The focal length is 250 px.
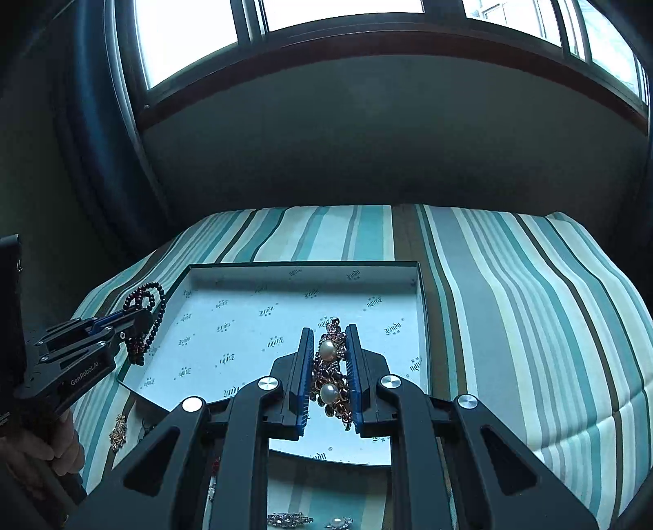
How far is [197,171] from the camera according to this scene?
725 millimetres

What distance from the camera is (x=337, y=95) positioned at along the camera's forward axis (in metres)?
0.521

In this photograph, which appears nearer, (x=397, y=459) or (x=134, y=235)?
(x=397, y=459)

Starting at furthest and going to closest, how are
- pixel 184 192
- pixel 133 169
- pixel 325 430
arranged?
pixel 184 192 > pixel 133 169 > pixel 325 430

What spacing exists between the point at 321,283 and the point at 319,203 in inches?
19.30

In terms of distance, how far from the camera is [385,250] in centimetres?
36.3

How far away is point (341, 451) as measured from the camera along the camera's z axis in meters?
0.167

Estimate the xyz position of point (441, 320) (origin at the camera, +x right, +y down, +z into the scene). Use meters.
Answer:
(0.121, 0.051, 0.248)

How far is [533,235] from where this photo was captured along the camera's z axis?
1.130ft

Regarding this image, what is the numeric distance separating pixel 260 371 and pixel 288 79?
666 mm

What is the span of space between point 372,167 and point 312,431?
0.640 metres

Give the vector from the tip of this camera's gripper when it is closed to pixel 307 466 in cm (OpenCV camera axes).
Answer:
(-1.9, 12.3, 3.1)

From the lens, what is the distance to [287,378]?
81 millimetres

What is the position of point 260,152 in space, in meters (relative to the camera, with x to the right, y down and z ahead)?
(-0.202, -0.357, 0.660)

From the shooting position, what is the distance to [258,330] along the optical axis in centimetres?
27.7

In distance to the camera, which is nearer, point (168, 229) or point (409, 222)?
point (409, 222)

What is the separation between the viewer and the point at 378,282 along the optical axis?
0.966ft

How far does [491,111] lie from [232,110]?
2.363 ft

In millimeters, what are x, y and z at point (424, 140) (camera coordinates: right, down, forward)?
(250, -349, 557)

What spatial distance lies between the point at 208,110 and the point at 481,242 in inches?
31.30

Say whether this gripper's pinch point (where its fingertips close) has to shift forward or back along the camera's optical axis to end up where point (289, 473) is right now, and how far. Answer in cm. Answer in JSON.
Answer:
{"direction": "forward", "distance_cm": 2.7}

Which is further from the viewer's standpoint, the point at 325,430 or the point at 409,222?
the point at 409,222

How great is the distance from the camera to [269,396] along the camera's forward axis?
7.0 cm

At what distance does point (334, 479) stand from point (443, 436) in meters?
0.148

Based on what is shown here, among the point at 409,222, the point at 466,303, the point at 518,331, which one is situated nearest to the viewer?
the point at 518,331

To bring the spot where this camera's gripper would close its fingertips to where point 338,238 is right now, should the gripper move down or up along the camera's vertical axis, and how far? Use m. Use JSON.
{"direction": "up", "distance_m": 0.091}

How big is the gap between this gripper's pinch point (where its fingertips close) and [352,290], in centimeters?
17.4
